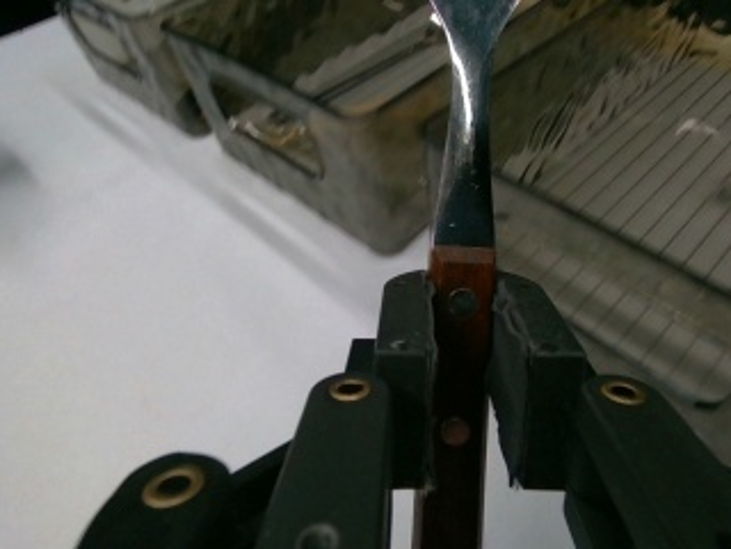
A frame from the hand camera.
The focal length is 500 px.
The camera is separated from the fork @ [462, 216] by 0.092 m.
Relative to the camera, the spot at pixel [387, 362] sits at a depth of 0.072 m.
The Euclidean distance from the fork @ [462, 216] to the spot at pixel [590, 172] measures 0.185 m.
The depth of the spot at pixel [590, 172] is 0.244 m.
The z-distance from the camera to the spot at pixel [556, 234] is 0.137 m.
